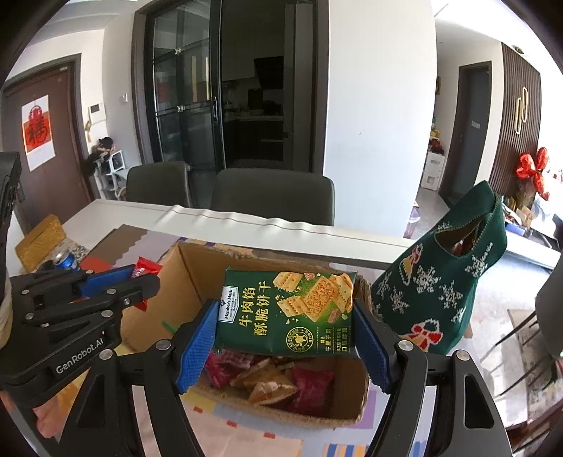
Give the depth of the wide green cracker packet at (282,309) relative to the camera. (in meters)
about 0.104 meters
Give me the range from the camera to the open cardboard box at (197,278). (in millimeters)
about 284 millimeters
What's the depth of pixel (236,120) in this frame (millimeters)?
about 2903 millimeters
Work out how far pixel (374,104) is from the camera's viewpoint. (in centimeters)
about 90.2 centimeters
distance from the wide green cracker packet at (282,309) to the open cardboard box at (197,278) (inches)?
about 8.6 inches
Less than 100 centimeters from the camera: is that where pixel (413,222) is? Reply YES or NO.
NO
